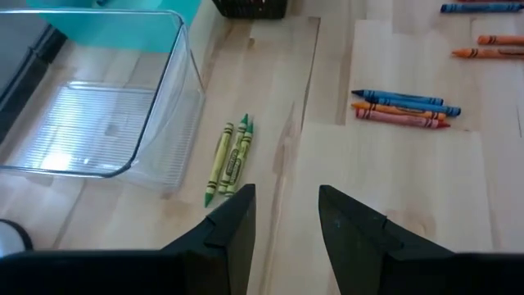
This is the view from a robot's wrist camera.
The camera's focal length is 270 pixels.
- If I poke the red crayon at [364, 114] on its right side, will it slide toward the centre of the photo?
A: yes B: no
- A
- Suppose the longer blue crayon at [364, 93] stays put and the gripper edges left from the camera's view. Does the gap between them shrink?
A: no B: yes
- A
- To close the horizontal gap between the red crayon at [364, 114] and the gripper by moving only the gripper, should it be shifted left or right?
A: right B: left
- A
